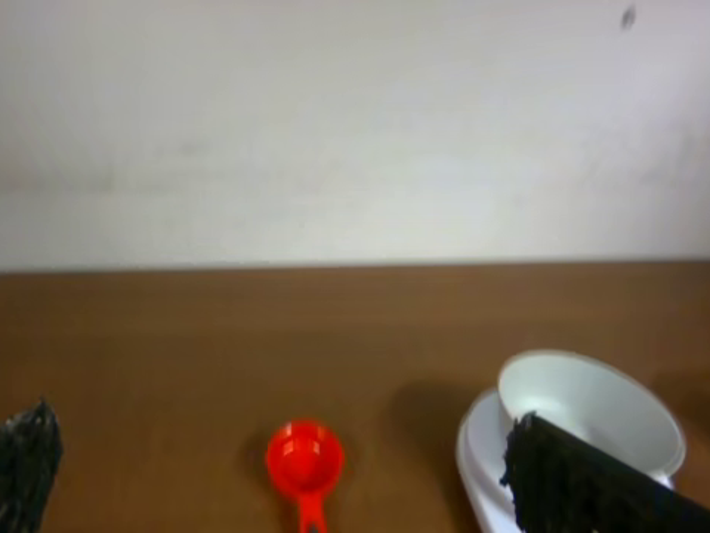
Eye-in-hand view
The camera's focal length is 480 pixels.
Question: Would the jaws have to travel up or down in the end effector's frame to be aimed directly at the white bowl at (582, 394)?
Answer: down

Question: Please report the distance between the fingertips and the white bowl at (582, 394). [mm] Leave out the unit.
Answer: 390

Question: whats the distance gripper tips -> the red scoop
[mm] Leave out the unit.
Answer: 315

